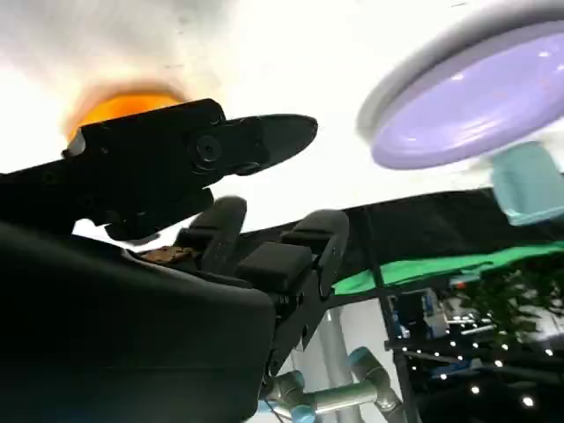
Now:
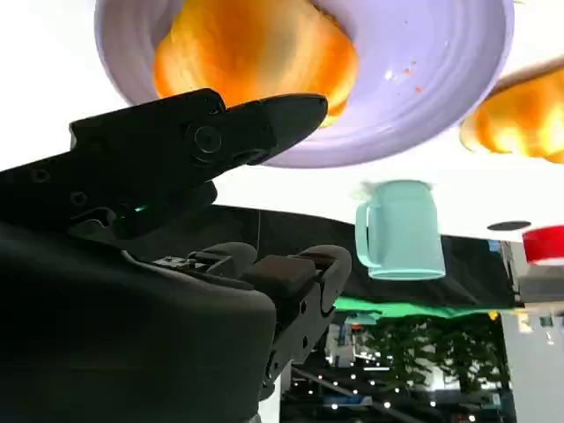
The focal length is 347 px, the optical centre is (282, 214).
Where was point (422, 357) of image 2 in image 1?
[526, 304]
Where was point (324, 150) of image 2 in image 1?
[472, 143]
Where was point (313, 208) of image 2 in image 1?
[439, 186]
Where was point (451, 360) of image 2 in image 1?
[559, 301]
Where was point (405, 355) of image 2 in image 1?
[507, 306]
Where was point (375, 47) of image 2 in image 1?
[521, 76]
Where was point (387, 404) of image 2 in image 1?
[498, 363]
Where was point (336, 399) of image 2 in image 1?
[443, 369]
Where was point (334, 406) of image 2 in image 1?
[443, 376]
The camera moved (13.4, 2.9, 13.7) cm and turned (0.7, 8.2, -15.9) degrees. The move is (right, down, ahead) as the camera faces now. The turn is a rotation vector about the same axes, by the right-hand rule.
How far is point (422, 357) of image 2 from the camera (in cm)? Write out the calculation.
In image 1: (526, 304)
Lens distortion: small
Corrected for the turn = (526, 304) rotated by (-0.7, -8.2, 15.9) degrees = (429, 354)
Parallax in x = 429 − 422 = 7 px, too small to triangulate
Estimated depth ≈ 399.7 cm
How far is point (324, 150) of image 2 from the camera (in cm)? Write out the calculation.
In image 1: (472, 143)
Lens distortion: small
Corrected for the turn = (472, 143) rotated by (-0.7, -8.2, 15.9) degrees = (423, 196)
Parallax in x = 423 − 324 = 99 px
Pixels from centre = 423 − 282 = 141 px
Depth = (focal length × move right − pixels from centre × move ahead) / parallax = (347 × 13.4 − 141 × 13.7) / 99 = (4649.8 − 1931.7) / 99 = 2718.1 / 99 = 27.5 cm
